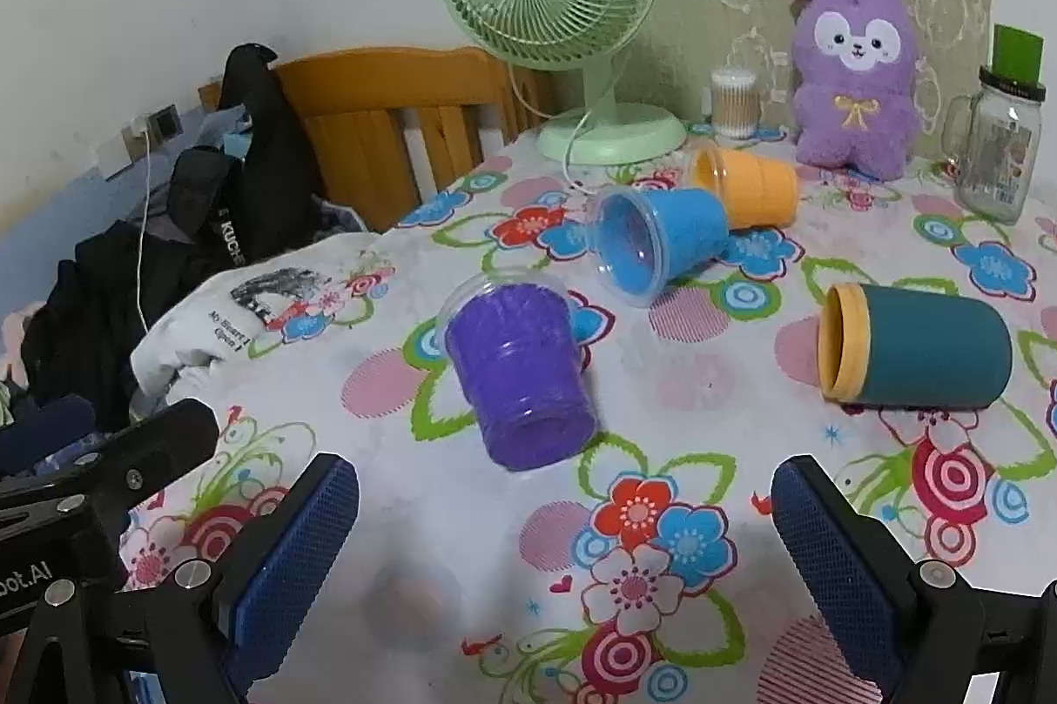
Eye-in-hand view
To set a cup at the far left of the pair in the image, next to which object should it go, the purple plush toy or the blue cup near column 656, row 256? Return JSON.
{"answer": "the blue cup"}
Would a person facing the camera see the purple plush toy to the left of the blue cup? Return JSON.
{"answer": "yes"}
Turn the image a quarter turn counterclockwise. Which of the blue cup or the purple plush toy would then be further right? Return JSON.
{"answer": "the blue cup"}
